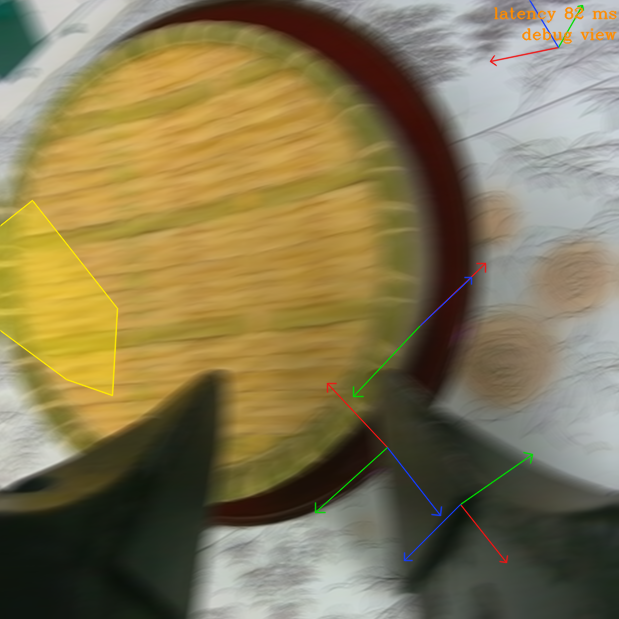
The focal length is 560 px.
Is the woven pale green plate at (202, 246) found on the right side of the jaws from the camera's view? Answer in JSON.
{"answer": false}
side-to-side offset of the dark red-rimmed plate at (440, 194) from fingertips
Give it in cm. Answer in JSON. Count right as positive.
{"right_cm": 4.7}
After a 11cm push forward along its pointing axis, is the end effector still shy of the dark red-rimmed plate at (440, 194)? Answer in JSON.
{"answer": false}
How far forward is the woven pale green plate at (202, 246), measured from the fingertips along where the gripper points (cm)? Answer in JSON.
{"answer_cm": 8.1}
